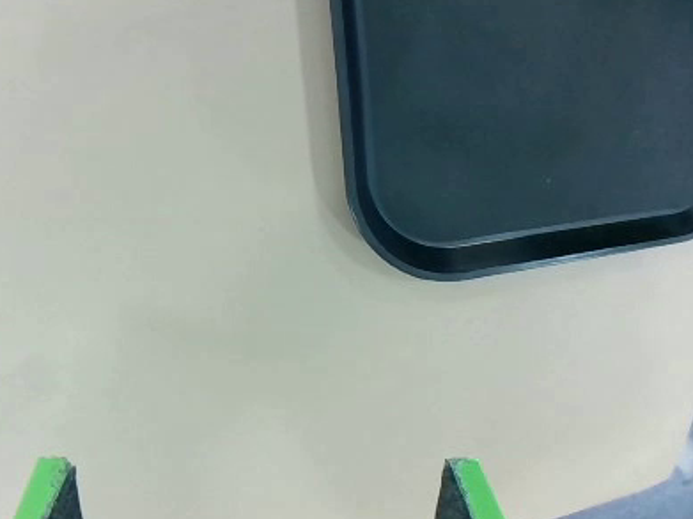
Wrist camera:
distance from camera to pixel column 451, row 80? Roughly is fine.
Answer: About 30 cm from the camera.
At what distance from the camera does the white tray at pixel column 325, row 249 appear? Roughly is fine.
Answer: I can't answer that: there isn't a white tray in the photo.
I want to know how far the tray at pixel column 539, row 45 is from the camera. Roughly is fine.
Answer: The depth is 30 cm.
